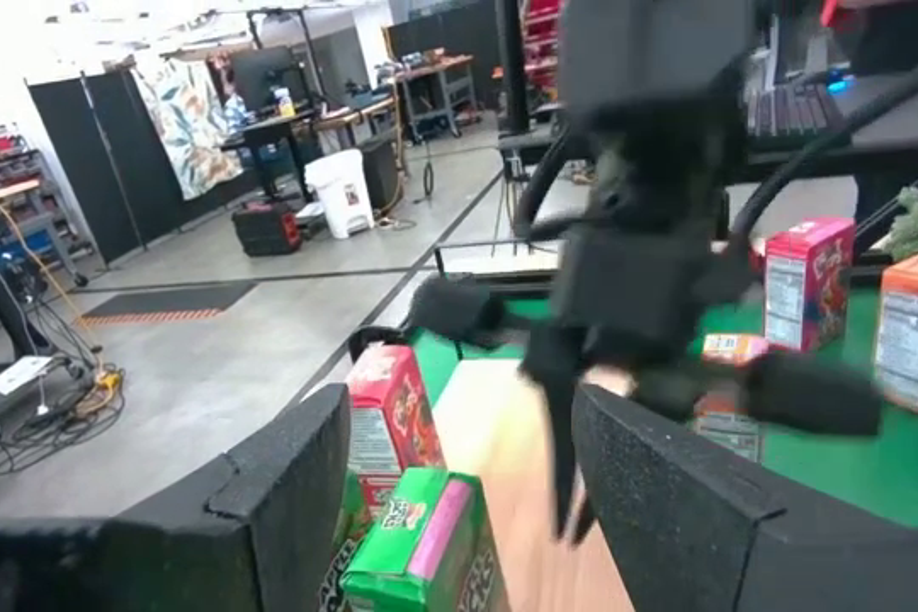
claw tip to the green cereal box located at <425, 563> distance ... 15 cm
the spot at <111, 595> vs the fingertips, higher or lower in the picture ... lower
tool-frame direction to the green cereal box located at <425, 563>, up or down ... down
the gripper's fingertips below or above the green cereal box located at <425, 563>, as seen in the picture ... above
